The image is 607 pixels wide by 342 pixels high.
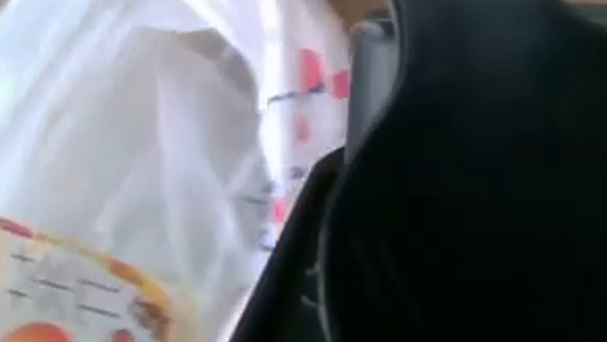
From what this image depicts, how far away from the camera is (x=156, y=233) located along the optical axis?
1.233 ft

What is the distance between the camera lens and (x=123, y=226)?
0.391m

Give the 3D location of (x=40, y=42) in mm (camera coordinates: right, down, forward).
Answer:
(-141, -69, 396)

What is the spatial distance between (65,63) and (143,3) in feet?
0.186

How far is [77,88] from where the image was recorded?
0.419 meters

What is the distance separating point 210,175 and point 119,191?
0.061 metres

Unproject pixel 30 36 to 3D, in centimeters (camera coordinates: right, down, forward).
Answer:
(-14.5, -7.2, 39.3)

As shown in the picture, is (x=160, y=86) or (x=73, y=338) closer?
(x=73, y=338)

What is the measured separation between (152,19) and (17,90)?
0.082m

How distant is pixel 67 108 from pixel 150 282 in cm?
12.6

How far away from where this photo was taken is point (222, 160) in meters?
0.377

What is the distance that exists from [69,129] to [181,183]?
0.088 metres

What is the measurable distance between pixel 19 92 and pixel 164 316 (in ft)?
0.499

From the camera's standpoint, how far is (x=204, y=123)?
390 millimetres

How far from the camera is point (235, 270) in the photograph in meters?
0.341

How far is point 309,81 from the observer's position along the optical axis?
1.003 feet

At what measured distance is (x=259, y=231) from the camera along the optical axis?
13.56 inches

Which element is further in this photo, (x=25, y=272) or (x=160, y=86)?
(x=160, y=86)

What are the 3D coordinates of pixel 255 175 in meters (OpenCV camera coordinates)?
(-0.024, 0.002, 0.364)

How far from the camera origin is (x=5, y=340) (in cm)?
28.6
